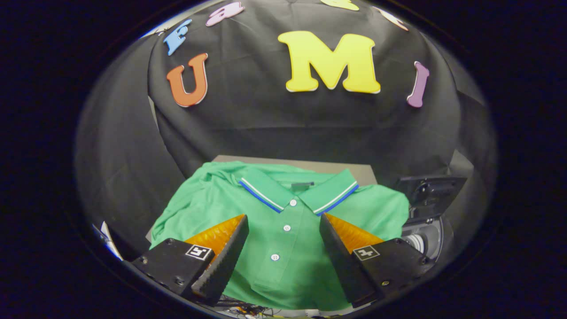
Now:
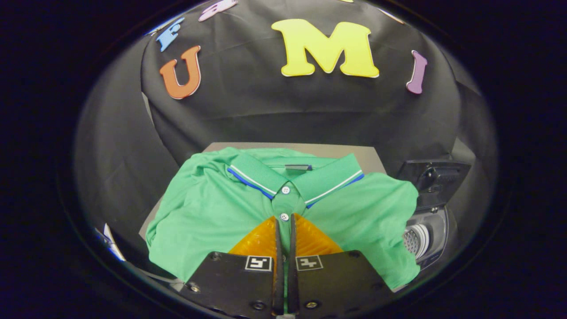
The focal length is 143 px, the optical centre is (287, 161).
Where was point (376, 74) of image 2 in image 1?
[378, 90]
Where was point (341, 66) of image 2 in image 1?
[344, 82]
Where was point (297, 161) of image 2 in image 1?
[300, 178]
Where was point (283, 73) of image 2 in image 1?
[288, 88]
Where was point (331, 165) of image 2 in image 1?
[329, 183]
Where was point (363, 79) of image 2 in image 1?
[364, 94]
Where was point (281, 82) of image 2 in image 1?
[285, 96]
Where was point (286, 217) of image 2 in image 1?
[288, 227]
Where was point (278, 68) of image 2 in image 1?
[283, 82]
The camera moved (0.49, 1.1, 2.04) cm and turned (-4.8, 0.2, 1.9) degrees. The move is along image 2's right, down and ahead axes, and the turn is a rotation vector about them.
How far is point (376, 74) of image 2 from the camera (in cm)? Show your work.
In image 1: (378, 90)
Lens distortion: too large to triangulate
Estimated depth ≈ 35.9 cm
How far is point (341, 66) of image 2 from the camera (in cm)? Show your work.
In image 1: (344, 82)
Lens distortion: too large to triangulate
Estimated depth ≈ 36.9 cm
